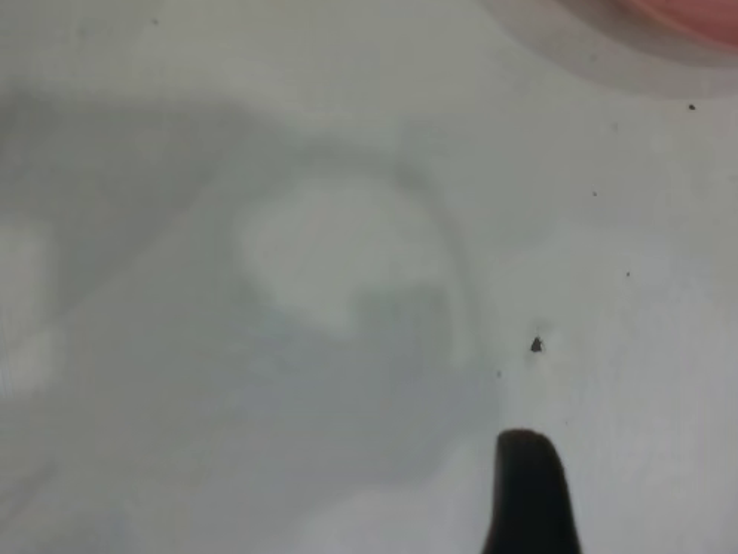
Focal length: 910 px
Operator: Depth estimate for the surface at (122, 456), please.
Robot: About 24.8 centimeters.
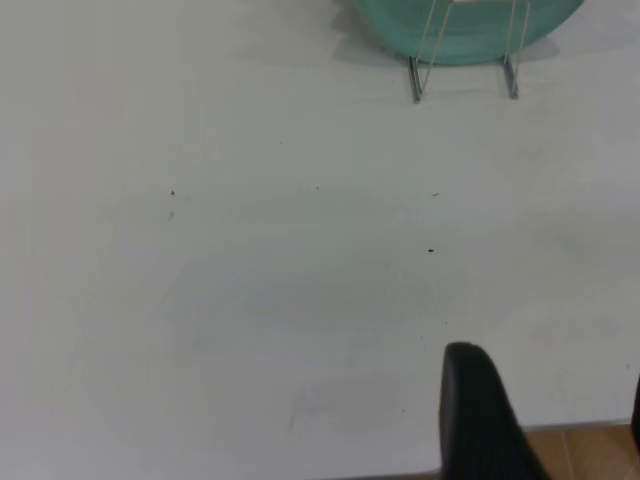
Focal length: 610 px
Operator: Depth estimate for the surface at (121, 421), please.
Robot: About 42.1 centimeters.
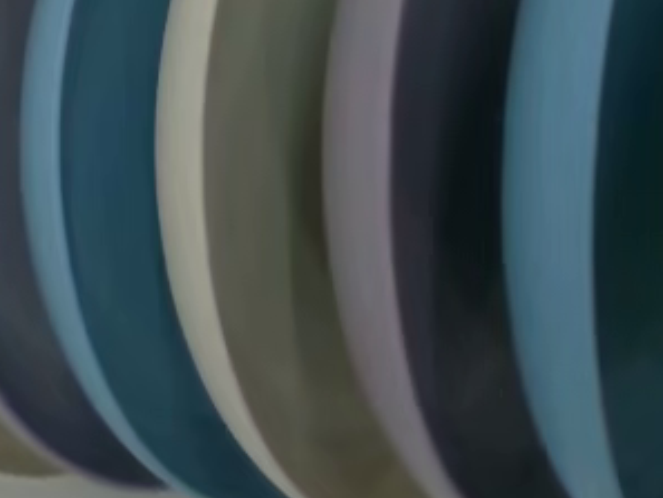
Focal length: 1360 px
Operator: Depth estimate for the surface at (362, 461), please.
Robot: About 30.1 centimeters.
